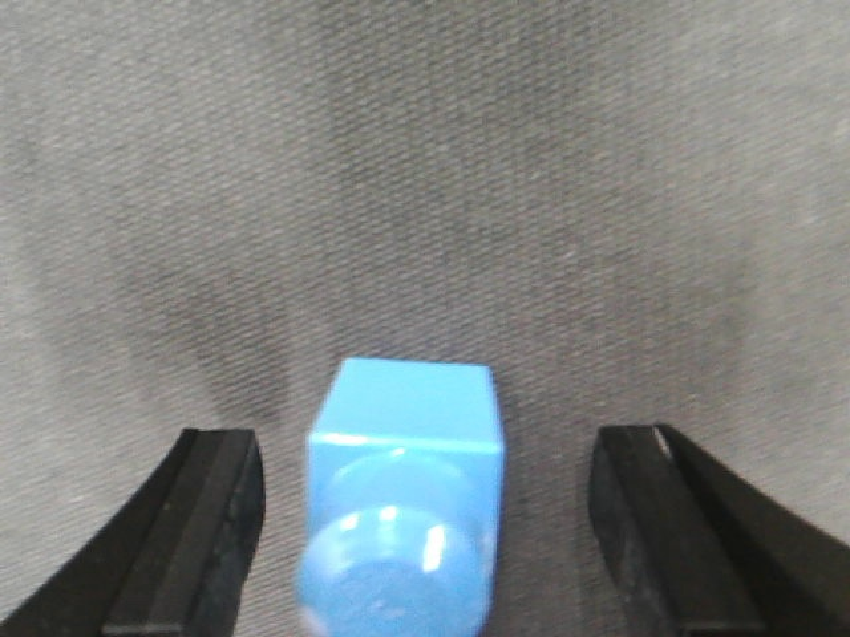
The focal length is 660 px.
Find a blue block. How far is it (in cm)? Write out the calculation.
Pixel: (405, 447)
Edges: (308, 494), (498, 508)
Size in pixels = sqrt((498 - 308)^2 + (508 - 494)^2) = 191 px
Real size: about 3.0 cm
Depth = focal length * real size / size in pixels = 660 * 3.0 / 191 = 10.4 cm
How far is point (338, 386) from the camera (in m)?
0.123
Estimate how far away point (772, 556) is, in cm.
7.4
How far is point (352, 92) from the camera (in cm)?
12.5
